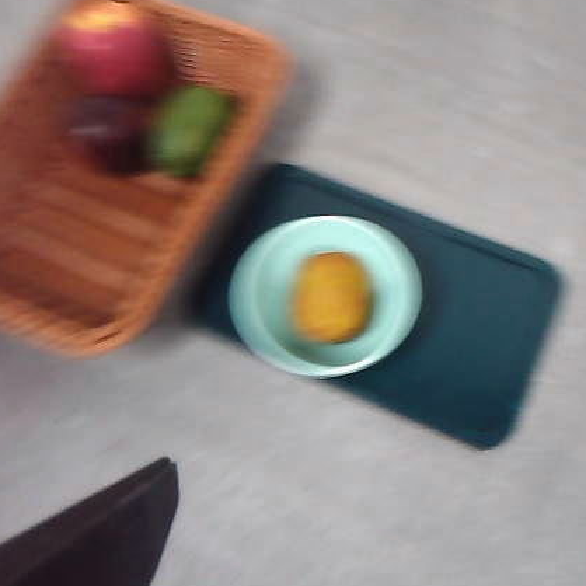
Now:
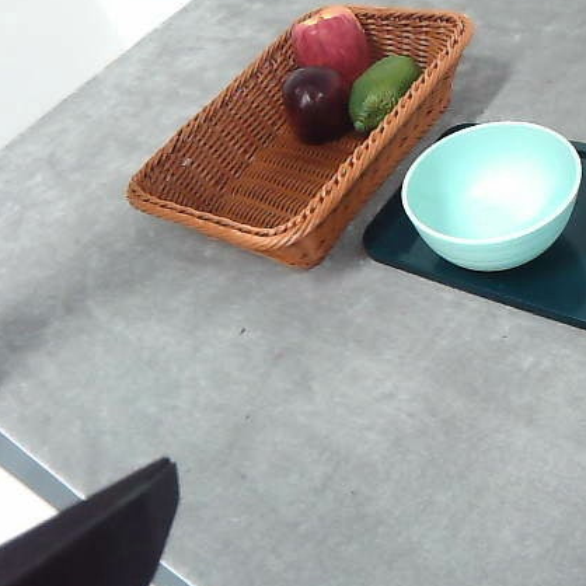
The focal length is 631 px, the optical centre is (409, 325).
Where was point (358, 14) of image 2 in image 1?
[146, 11]
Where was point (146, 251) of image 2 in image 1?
out of view
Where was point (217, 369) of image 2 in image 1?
[45, 466]
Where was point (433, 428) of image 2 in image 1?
[277, 524]
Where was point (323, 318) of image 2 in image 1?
[154, 404]
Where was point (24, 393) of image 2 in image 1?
out of view
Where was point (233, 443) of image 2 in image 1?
hidden
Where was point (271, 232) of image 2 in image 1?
[91, 340]
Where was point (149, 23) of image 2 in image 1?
out of view
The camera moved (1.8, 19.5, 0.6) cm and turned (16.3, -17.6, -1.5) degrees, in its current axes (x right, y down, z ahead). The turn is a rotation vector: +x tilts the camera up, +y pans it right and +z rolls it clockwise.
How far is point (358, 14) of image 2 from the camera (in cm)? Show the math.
In image 1: (146, 11)
Lens distortion: small
Without the rotation = (146, 11) rotated by (-16.3, 17.6, 1.5) degrees = (372, 223)
Parallax in y = 223 - 14 = 209 px
Pixels from centre = 223 - 325 = -102 px
Depth = (focal length * move down - pixels from centre * move ahead) / parallax = (631 * 19.5 - (-102) * 0.6) / 209 = (12304.5 - (-61.2)) / 209 = 12365.7 / 209 = 59.2 cm
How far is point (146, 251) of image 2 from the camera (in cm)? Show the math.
In image 1: out of view, so can't triangulate
Depth ~ 55.8 cm
